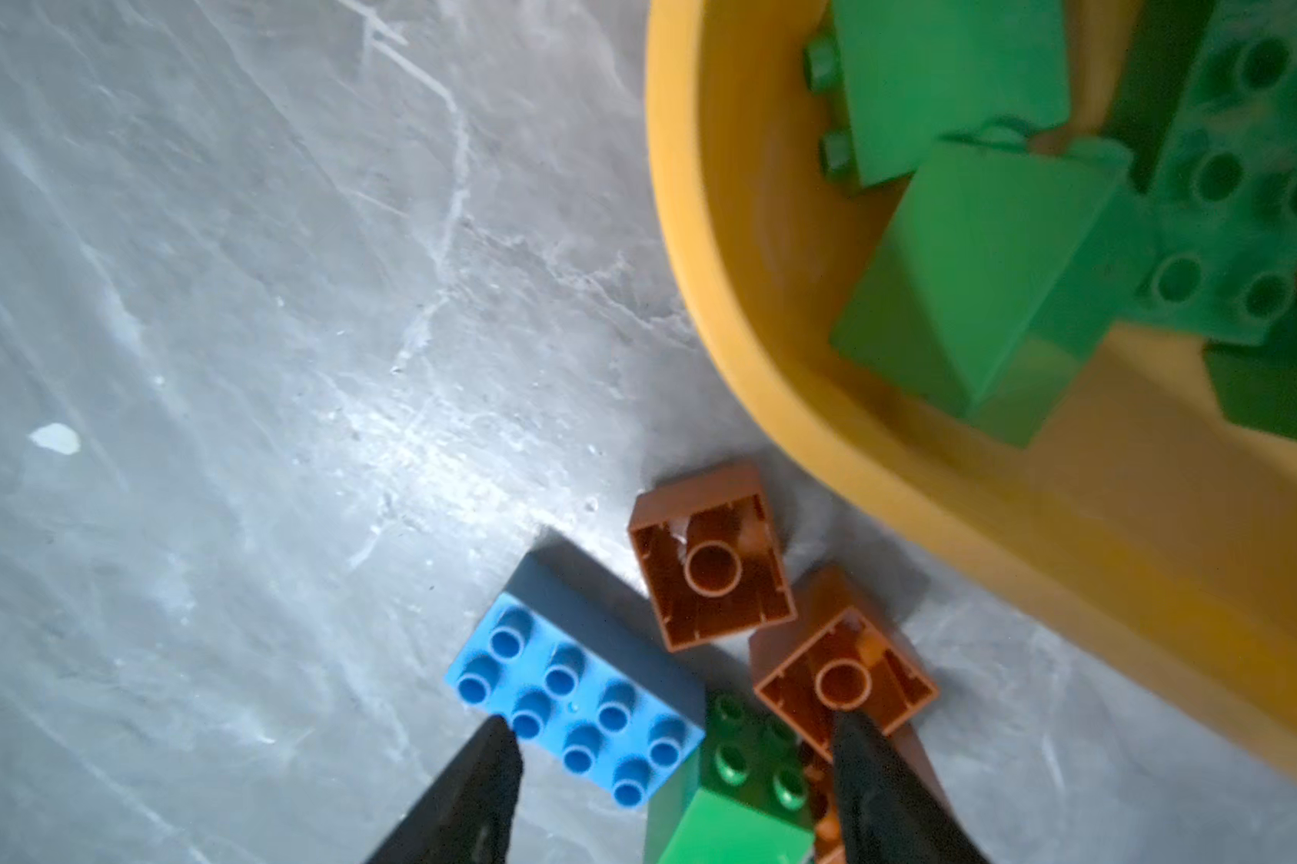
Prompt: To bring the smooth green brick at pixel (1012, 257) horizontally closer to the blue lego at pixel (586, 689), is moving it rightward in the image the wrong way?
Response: yes

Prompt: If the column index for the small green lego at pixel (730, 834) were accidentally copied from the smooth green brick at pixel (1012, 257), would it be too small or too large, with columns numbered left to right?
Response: too large

